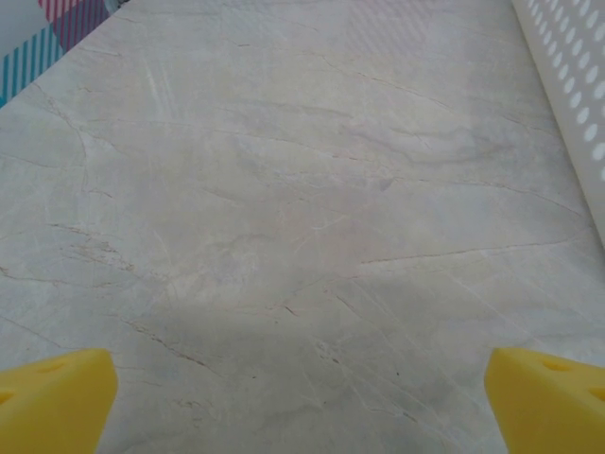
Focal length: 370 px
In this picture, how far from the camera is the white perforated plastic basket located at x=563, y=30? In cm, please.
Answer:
22.4 cm
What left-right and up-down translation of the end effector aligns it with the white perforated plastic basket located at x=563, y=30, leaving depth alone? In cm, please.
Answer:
Right by 16.2 cm, then up by 8.2 cm
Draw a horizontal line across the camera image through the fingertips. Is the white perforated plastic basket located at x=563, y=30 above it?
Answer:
Yes
